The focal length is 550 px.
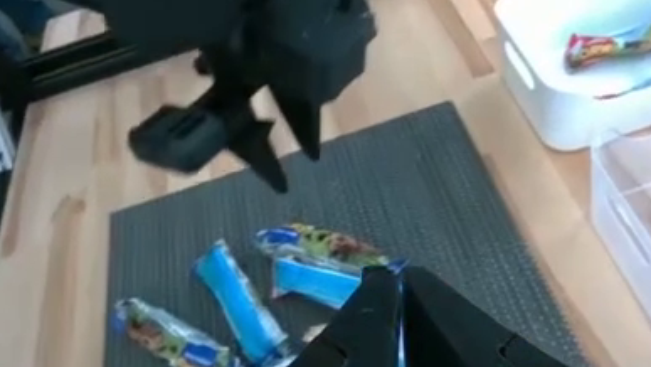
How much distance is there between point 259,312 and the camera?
425mm

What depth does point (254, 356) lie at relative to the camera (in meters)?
0.405

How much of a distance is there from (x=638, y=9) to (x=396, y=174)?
0.282m

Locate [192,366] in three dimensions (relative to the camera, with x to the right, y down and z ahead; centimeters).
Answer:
(-9.8, 13.6, 40.8)

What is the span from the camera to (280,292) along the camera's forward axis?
44.1 centimetres

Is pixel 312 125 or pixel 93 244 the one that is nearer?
pixel 312 125

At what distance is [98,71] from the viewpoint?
0.704 meters

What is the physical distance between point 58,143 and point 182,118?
1.340 ft

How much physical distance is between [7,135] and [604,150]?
64.3 centimetres

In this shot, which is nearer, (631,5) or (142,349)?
(142,349)

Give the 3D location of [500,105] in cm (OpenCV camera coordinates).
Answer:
(16.7, -7.5, 51.7)

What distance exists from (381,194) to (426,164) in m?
0.051

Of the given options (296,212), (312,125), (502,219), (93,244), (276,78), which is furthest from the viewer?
(93,244)

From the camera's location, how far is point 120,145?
0.619 meters

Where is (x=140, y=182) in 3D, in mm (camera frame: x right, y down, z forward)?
(-190, 0, 575)

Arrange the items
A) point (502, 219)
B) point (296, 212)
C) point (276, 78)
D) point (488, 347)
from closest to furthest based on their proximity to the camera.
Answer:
point (488, 347) < point (276, 78) < point (502, 219) < point (296, 212)

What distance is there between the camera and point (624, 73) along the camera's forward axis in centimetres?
49.1

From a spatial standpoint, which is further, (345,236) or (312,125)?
(345,236)

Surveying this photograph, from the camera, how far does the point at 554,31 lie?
50.8cm

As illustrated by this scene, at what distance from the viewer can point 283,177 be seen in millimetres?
387

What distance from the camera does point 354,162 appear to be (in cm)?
51.8

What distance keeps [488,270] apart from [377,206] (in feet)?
0.372

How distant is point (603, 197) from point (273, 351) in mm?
262
